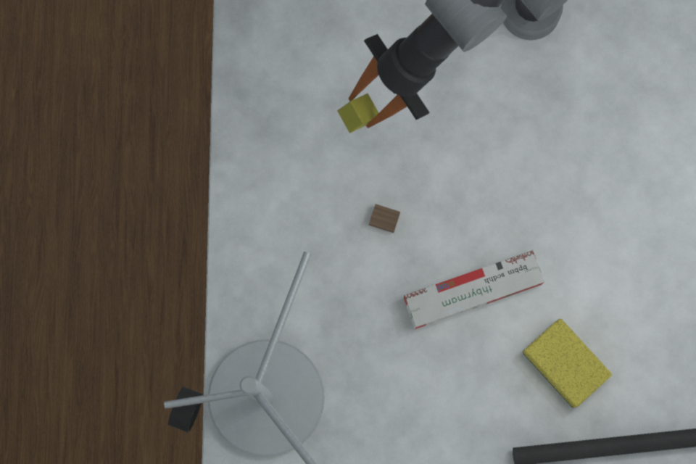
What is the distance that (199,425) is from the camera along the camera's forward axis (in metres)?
2.889

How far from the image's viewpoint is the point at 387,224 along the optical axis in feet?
6.648

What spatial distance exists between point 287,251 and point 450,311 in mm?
244

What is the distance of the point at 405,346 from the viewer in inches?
79.39

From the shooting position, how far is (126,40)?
301.3 cm

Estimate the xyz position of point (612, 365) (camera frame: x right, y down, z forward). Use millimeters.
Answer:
(365, 184, 2011)

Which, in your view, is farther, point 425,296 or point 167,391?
point 167,391

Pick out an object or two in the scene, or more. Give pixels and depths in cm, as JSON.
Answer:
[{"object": "box", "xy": [473, 289], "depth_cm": 199.3}, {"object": "cap", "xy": [185, 412], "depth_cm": 181.9}]

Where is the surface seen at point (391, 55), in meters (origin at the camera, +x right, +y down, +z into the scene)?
(0.052, -0.214, 1.767)

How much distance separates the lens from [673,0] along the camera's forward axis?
209.2 cm

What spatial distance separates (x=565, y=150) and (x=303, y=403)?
512 mm

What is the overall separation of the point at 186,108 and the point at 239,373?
43.43 inches

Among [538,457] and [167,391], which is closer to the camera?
[538,457]

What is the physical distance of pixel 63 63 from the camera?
3.006 metres

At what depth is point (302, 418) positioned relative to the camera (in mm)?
1988

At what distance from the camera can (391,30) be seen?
2.087 m

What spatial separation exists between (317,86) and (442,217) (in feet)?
0.848
